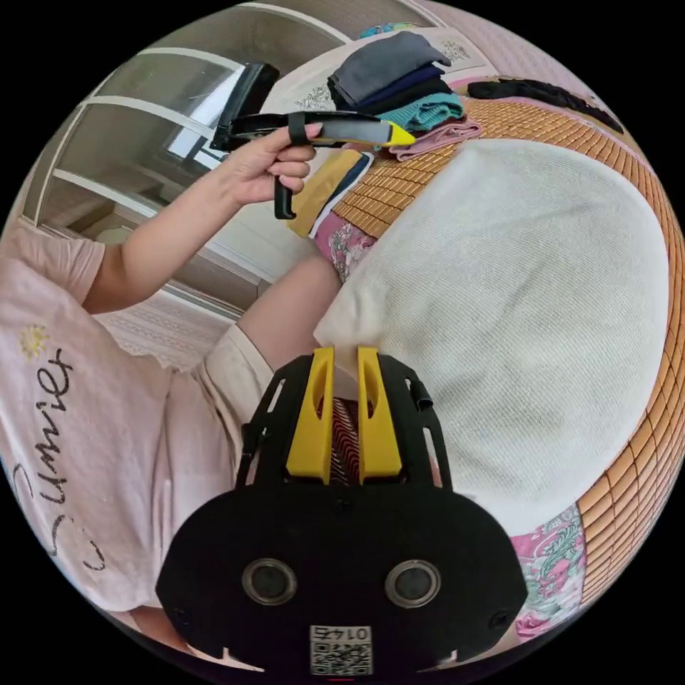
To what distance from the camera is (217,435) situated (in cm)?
20.0

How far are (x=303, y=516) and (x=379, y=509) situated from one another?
0.066 feet

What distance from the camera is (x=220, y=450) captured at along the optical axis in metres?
0.191

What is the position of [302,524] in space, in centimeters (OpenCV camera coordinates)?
(-1.1, 4.5, 3.9)

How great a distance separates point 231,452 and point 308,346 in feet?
0.662

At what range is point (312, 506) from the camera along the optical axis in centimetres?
4.3

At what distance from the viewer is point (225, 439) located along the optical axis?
0.675 ft

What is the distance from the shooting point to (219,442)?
0.644 ft

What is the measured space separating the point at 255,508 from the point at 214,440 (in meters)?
0.209

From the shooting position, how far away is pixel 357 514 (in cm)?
4.2

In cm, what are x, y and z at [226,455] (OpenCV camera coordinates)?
(-13.9, 12.5, 19.3)

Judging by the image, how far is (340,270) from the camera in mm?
397

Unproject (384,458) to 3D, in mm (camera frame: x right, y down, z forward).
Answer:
(14, 37, 62)

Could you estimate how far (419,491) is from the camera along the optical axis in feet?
0.151

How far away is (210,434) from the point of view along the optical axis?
19.4cm
